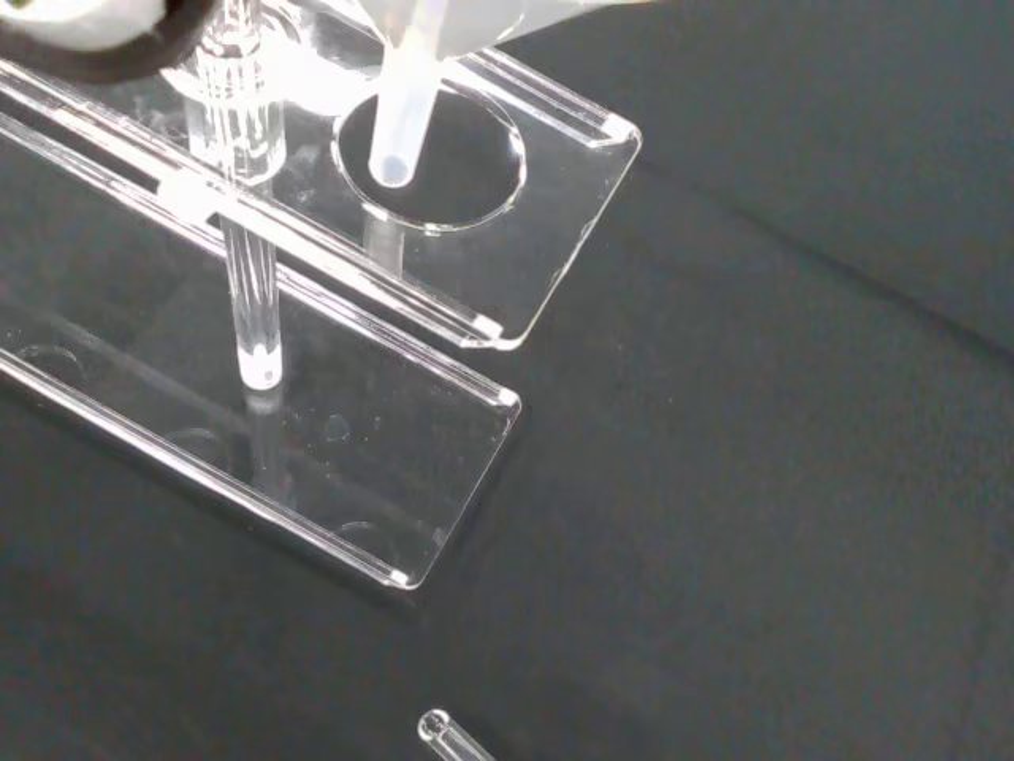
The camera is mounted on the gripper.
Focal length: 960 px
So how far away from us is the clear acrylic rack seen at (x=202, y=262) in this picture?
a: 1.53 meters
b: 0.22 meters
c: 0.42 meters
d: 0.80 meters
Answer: c
